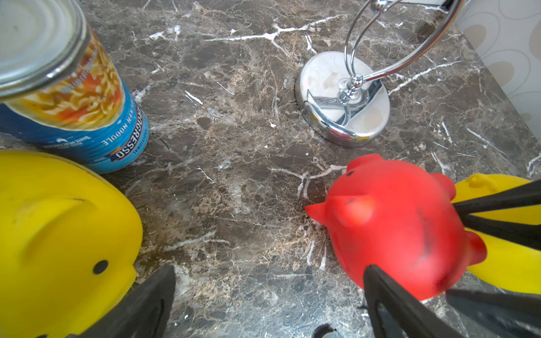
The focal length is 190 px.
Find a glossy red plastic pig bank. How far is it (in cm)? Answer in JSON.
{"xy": [387, 214], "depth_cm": 13.8}
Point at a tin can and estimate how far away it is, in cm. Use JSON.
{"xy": [70, 108], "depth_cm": 11.6}
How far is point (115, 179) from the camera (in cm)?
18.8
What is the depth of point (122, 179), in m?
0.190
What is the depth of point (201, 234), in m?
0.190
